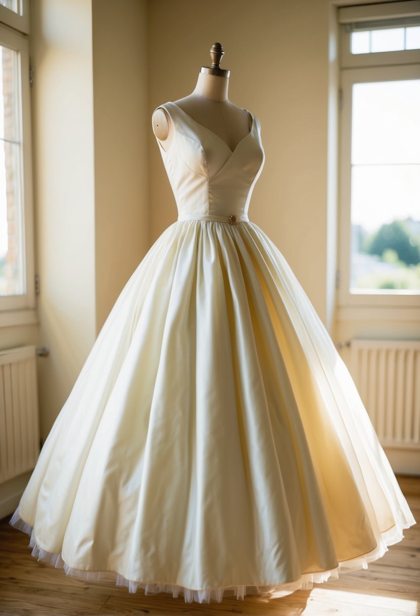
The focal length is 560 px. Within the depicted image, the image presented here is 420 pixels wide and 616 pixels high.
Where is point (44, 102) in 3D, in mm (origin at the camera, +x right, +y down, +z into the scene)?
(-747, -927, 2506)

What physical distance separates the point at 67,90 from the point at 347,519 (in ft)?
6.78

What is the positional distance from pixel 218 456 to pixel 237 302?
455 millimetres

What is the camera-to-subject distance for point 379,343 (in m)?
2.95

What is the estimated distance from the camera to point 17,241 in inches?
98.5

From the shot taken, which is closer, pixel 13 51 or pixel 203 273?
pixel 203 273

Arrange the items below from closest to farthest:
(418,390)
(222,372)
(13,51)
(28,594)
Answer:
1. (222,372)
2. (28,594)
3. (13,51)
4. (418,390)

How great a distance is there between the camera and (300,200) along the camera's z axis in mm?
2896

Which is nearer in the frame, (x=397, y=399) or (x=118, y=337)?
(x=118, y=337)

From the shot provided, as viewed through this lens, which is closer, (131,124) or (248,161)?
(248,161)

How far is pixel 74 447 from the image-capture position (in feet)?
5.72

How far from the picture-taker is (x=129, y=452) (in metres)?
1.58

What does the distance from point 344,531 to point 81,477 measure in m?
0.79

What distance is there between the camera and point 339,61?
303cm

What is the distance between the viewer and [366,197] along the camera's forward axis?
308 cm

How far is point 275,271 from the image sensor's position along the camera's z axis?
190 cm

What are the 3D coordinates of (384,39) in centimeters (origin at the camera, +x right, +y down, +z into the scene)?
(93, -143, 296)

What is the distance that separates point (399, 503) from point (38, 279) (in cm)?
179

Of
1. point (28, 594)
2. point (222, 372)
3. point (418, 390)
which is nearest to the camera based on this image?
point (222, 372)

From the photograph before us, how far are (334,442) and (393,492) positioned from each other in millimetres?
358

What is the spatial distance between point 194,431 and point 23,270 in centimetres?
134

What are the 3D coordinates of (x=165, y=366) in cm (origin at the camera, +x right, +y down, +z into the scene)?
(-13, 17, 158)

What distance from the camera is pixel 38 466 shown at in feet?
6.26
